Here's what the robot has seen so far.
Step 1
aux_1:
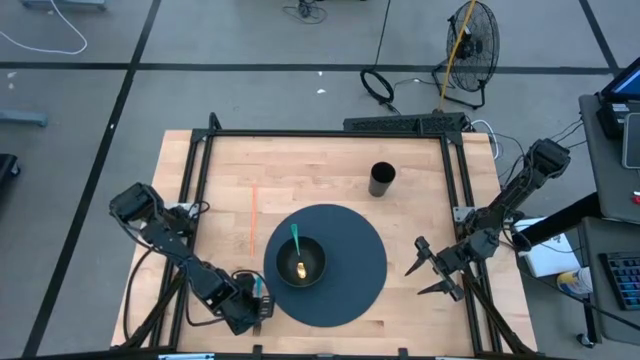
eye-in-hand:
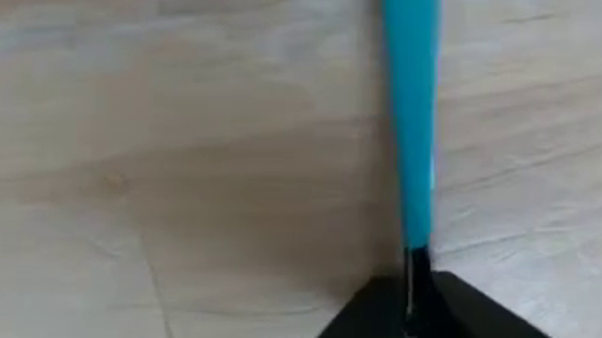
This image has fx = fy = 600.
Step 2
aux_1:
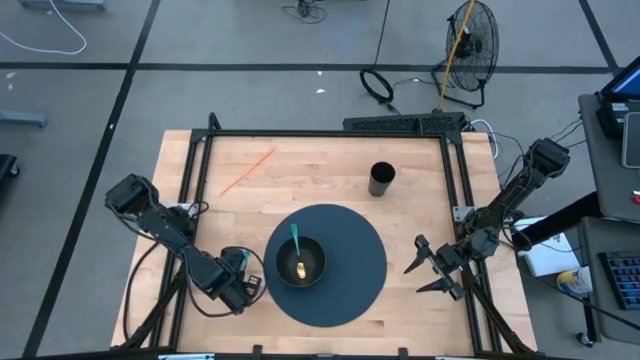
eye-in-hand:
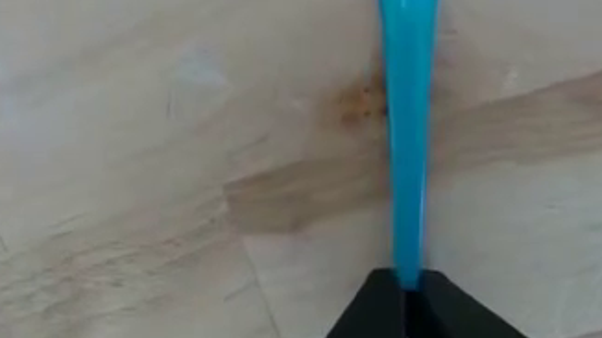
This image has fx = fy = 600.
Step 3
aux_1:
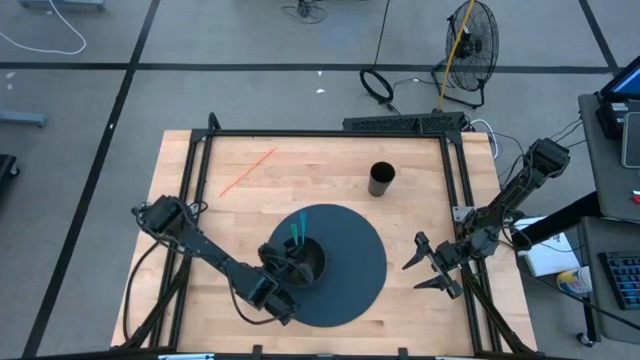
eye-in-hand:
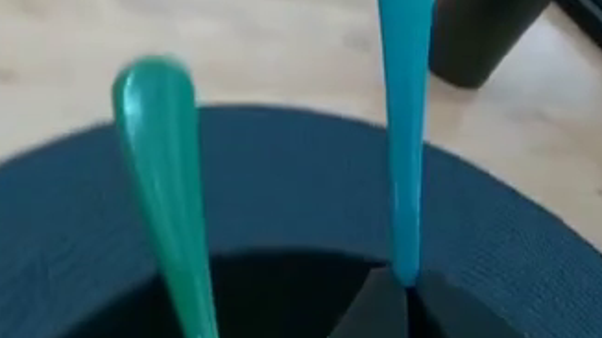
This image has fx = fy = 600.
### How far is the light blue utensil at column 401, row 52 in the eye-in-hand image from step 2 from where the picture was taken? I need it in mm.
103

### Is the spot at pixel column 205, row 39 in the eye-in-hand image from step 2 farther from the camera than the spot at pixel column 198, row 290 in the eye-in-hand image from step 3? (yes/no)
No.

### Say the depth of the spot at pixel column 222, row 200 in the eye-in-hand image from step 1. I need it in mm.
72

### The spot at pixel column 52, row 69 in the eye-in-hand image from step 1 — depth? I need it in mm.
64

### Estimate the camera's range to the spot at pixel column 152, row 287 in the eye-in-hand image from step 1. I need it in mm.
74

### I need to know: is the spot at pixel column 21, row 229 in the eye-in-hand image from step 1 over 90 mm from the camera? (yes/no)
No.

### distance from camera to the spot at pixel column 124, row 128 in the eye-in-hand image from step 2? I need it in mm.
107

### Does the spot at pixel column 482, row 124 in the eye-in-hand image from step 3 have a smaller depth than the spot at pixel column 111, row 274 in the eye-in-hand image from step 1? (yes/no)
No.

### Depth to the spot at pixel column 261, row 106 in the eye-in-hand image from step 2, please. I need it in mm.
105

